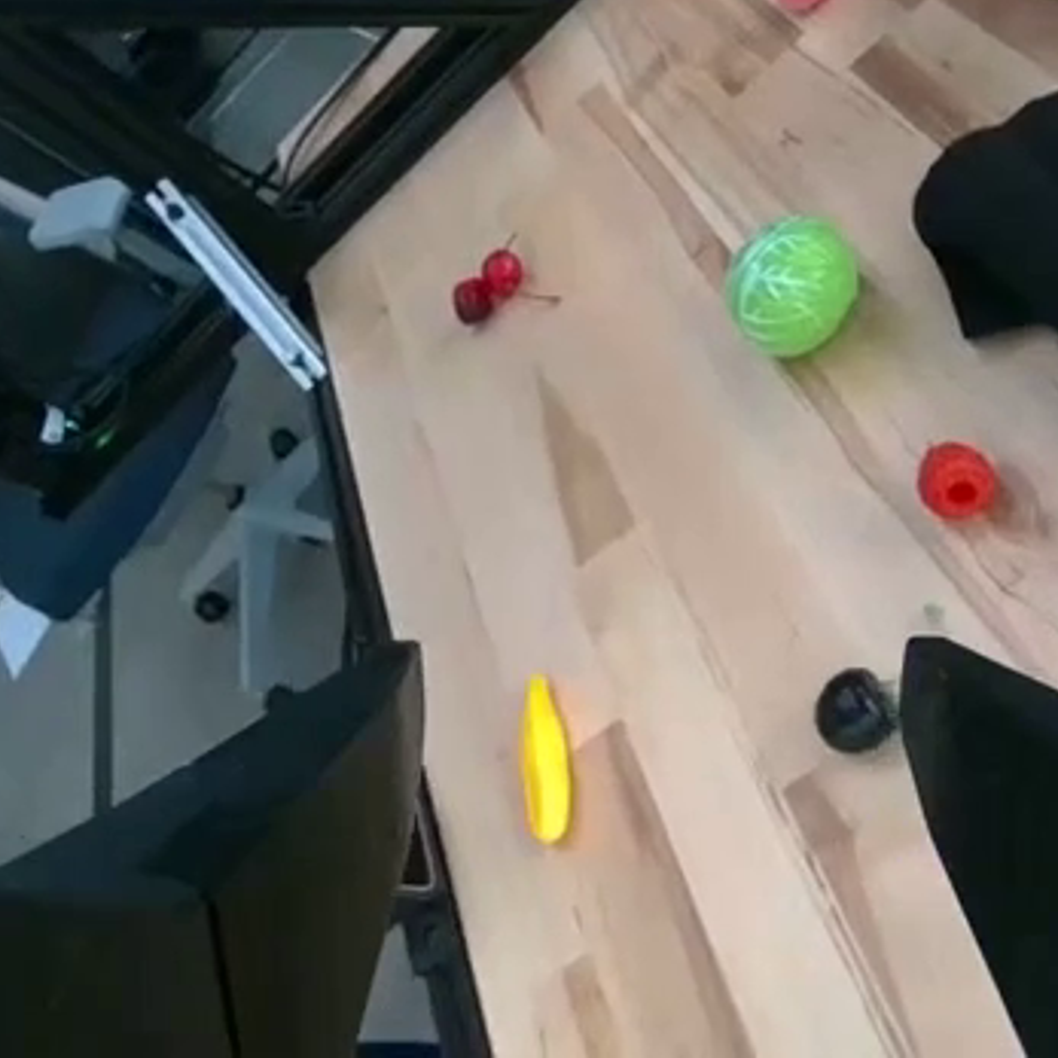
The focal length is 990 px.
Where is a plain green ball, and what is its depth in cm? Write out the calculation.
Location: (794, 269)
Edges: (743, 330), (844, 242)
Apparent size = √((844 − 743)² + (330 − 242)²) = 134 px
Actual size ≈ 4.8 cm
Depth = focal length × actual size ÷ apparent size = 990 × 4.8 ÷ 134 = 35.5 cm
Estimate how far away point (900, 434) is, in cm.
34.6
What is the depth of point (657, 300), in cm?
45.1
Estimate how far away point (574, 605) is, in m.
0.405
